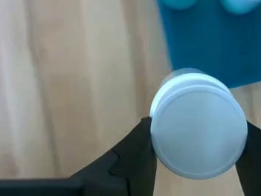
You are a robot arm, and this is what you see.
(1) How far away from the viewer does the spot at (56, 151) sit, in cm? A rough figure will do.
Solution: About 27 cm.
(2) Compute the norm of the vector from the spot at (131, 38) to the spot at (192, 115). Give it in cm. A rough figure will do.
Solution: Roughly 18 cm in a straight line.
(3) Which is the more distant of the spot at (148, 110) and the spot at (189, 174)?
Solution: The spot at (148, 110) sits farther back.
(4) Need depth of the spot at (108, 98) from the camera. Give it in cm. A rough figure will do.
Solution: 26 cm from the camera.
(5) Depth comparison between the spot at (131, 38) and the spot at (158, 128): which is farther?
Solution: Looks like the spot at (131, 38).
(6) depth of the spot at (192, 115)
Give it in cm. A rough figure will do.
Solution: Around 8 cm.
